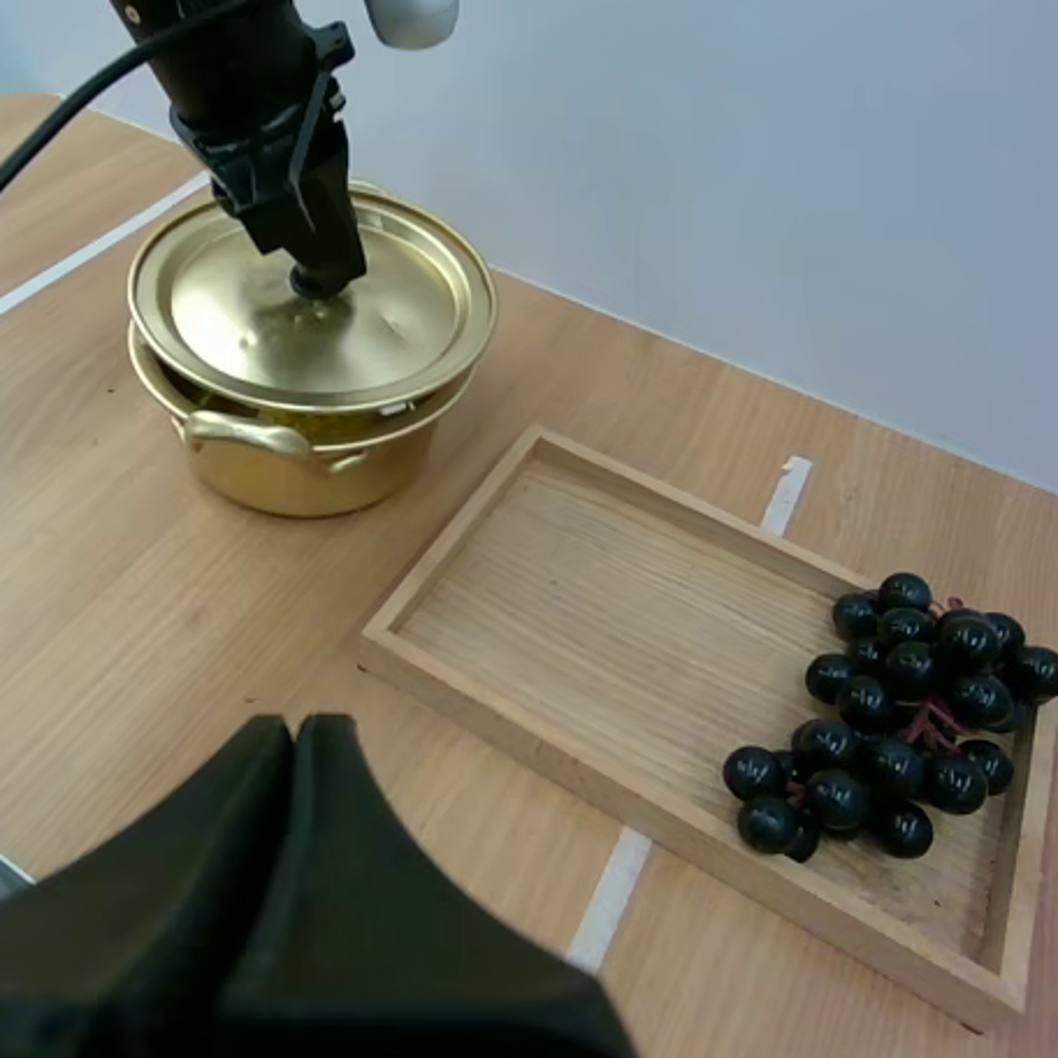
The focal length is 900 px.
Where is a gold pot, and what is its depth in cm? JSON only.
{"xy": [305, 402], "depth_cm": 36.8}
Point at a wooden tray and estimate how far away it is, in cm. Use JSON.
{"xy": [609, 627], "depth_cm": 40.0}
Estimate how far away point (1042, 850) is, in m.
0.33
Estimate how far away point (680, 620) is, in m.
0.41
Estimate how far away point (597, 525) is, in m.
0.44
